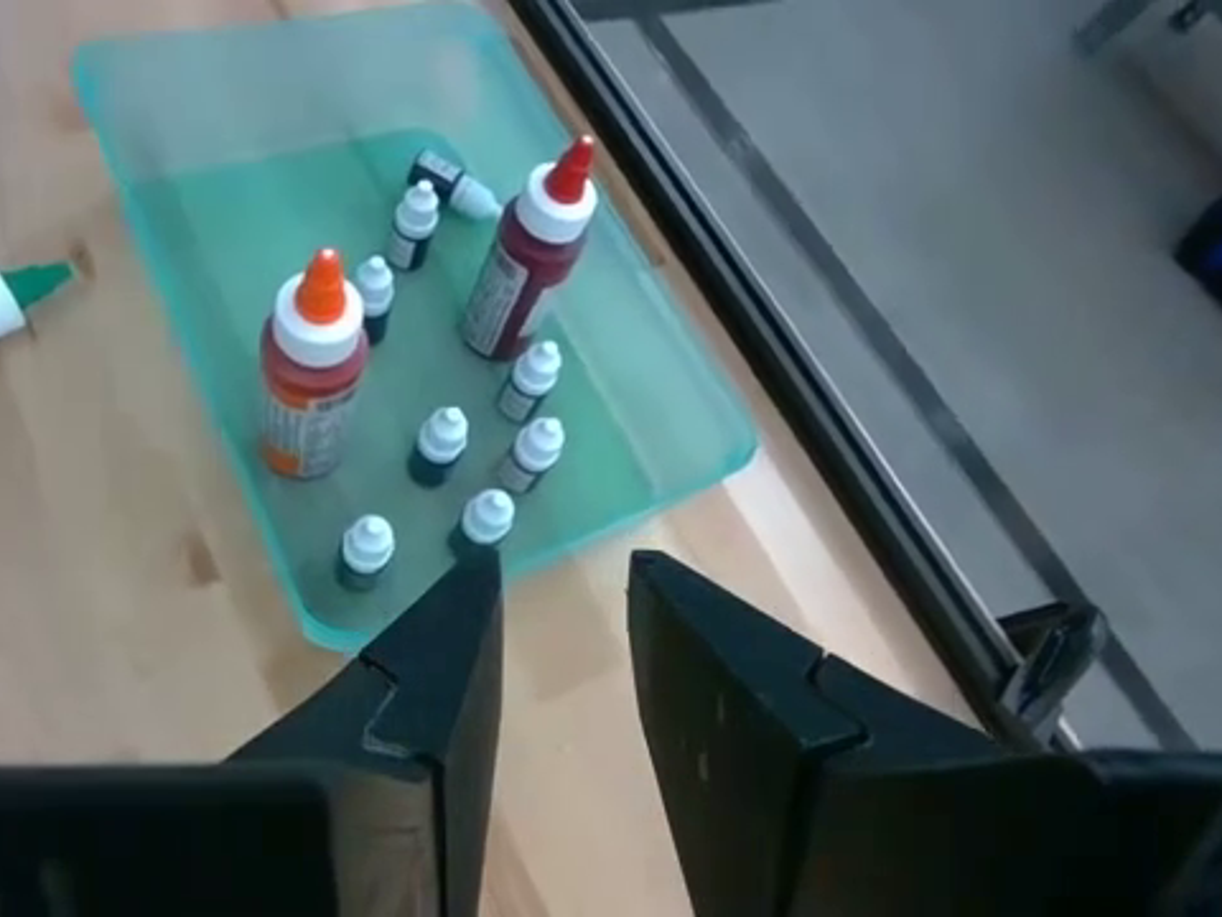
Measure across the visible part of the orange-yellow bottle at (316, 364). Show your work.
Physical size ≈ 3.3 cm
Edge pixels: (260, 364), (365, 364)
Size in pixels = 365 - 260 = 105 px
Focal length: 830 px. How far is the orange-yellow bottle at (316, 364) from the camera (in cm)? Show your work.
Depth = focal length * physical size / size in pixels = 830 * 3.3 / 105 = 26.1 cm
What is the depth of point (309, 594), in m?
0.32
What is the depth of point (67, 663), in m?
0.28
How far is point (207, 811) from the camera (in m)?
0.04
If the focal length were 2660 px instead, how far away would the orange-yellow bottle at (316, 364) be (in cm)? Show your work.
Depth = focal length * physical size / size in pixels = 2660 * 3.3 / 105 = 83.6 cm
